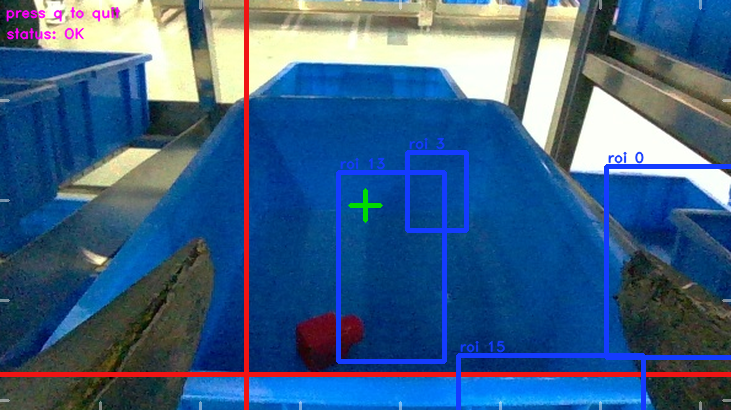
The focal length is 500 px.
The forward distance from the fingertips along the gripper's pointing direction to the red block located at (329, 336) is 211 mm.
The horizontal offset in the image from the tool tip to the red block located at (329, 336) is 43 mm left.
